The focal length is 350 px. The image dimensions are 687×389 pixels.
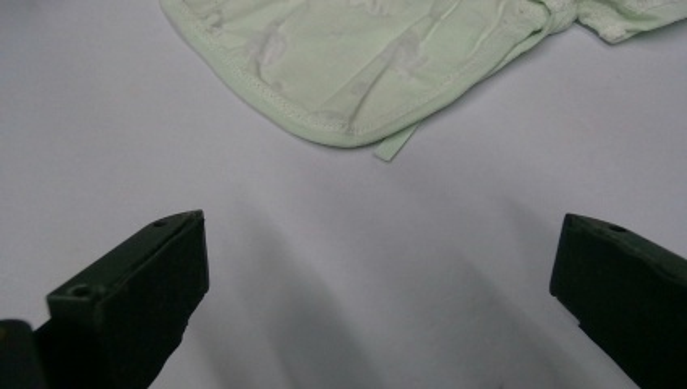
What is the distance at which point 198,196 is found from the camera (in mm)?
138

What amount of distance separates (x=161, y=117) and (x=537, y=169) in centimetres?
16.0

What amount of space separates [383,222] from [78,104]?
157mm

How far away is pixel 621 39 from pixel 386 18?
4.19 inches

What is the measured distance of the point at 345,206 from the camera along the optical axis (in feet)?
0.430

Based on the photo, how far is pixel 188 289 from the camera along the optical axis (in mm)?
78

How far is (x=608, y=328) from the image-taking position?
70 millimetres

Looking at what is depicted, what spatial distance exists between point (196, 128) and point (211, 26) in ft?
0.208

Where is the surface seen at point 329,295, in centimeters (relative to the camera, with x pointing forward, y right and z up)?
(11.7, -0.4, -3.4)

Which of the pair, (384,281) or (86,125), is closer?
(384,281)

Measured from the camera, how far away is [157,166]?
0.147 m

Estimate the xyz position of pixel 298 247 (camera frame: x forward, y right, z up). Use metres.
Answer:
(0.125, -0.016, -0.019)

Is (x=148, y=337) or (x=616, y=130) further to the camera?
(x=616, y=130)

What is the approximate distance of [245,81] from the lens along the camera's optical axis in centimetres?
16.2

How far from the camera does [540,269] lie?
0.378 ft

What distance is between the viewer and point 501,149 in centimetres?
13.8

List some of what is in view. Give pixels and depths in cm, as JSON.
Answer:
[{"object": "white desk", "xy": [341, 260], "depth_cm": 12.2}, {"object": "pale green garment", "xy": [365, 65], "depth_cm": 16.1}]

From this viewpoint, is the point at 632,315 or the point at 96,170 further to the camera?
the point at 96,170
